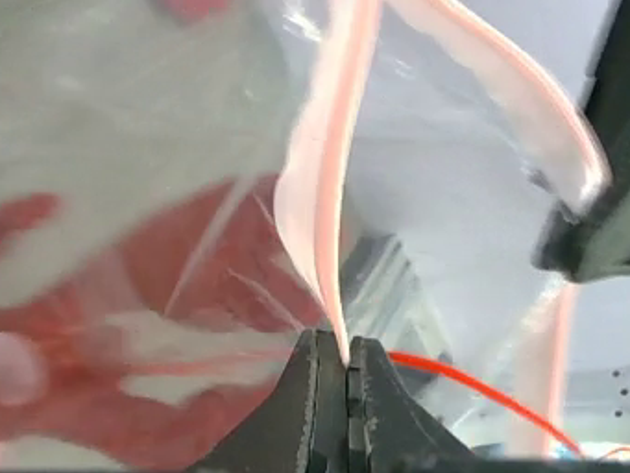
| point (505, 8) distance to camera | 76 cm |
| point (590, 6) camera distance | 73 cm |
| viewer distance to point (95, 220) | 54 cm |
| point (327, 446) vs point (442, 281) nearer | point (327, 446) |
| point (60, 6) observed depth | 57 cm |
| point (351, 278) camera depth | 87 cm |
